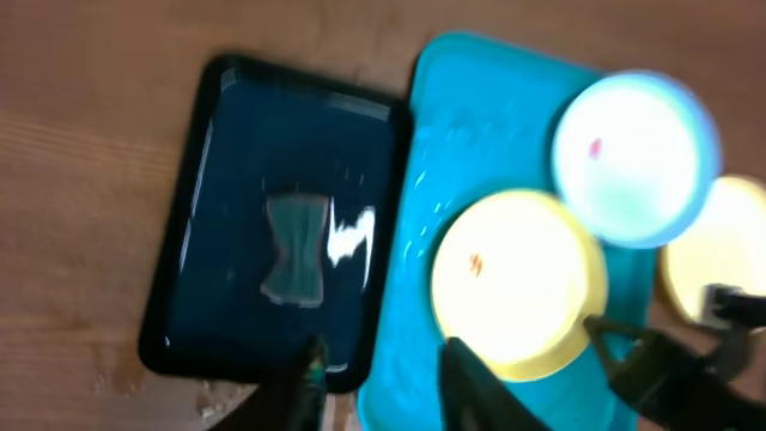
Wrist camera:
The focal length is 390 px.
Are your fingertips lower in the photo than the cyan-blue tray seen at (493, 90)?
yes
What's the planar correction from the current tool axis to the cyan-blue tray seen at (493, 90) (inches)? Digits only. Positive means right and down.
[+4.5, -0.5]
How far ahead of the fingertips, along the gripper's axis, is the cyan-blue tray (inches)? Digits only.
14.1
